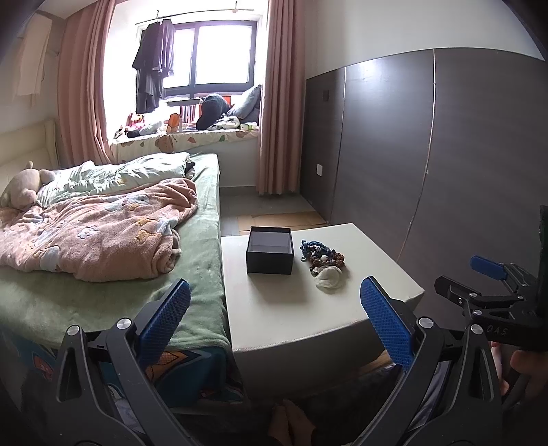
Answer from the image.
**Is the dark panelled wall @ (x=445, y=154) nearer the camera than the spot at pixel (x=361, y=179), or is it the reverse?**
dark panelled wall @ (x=445, y=154)

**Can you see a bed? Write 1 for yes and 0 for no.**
1

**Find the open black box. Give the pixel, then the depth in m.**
(x=269, y=252), 0.458m

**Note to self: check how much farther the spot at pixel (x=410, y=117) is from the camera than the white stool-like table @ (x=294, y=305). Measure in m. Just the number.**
0.330

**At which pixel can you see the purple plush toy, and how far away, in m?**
can't see any purple plush toy

